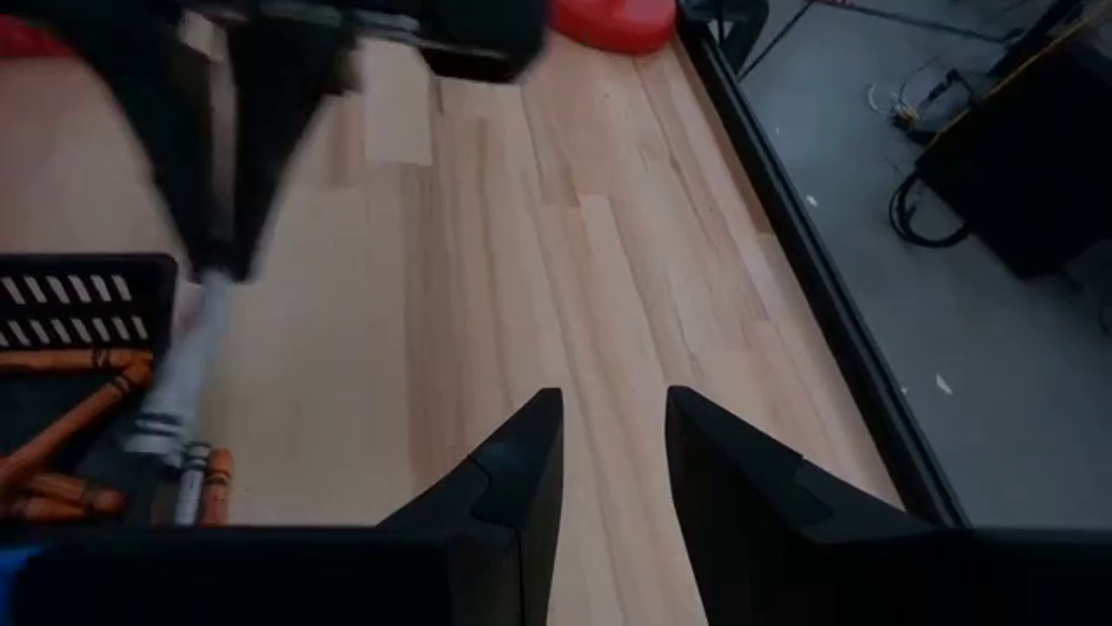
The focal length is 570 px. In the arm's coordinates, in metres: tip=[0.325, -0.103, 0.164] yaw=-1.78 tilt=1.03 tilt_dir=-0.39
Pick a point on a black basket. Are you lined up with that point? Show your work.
Black basket: pixel (82, 301)
Spot straight below the gripper: (474, 589)
Offset right in the image ≈ -0.174 m
Offset up in the image ≈ 0.089 m
Image right, in the arm's axes = (cos(yaw), sin(yaw)) = (cos(-1.78), sin(-1.78)) = (-0.208, -0.978)
Image up, in the arm's axes = (-sin(yaw), cos(yaw)) = (0.978, -0.208)
Move = offset right * image right + offset up * image up = -0.174 * (-0.208, -0.978) + 0.089 * (0.978, -0.208) = (0.123, 0.152) m
New position = tip + move = (0.325, -0.103) + (0.123, 0.152) = (0.448, 0.049) m
Distance to move = sqrt(0.123^2 + 0.152^2) = 0.196 m
Lined up (within 0.02 m)? 0.196 >= 0.02, so no
